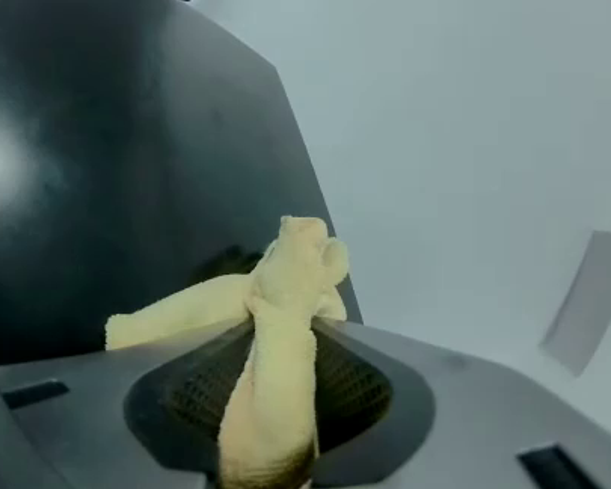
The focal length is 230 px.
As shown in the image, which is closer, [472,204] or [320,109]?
[472,204]

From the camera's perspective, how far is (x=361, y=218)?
0.512 meters

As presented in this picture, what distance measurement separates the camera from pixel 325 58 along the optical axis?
1.664ft

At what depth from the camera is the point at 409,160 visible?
17.82 inches

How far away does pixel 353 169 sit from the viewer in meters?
0.513

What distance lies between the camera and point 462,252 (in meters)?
0.418

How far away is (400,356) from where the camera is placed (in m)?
0.073

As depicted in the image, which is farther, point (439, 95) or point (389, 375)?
point (439, 95)

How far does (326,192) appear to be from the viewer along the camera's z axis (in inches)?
21.64

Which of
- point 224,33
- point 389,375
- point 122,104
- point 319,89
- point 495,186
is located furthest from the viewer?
point 319,89

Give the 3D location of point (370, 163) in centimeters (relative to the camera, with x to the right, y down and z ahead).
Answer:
(15.2, -18.1, 49.4)

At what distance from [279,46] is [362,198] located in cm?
57.4

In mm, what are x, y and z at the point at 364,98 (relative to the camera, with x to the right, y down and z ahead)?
(151, -349, 481)

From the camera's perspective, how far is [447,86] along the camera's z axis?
0.386 metres

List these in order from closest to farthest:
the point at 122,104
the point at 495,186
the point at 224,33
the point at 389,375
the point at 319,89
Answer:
the point at 389,375, the point at 122,104, the point at 224,33, the point at 495,186, the point at 319,89

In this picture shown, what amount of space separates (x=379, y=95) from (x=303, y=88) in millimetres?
220

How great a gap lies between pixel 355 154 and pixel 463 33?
397 mm

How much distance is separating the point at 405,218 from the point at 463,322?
0.818ft

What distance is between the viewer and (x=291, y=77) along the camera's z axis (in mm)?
564

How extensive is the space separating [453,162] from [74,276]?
56.3cm

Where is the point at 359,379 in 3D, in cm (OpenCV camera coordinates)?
(2.0, 5.0, 8.0)

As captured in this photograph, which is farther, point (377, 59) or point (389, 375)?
point (377, 59)

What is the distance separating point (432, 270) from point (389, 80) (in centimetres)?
44.1
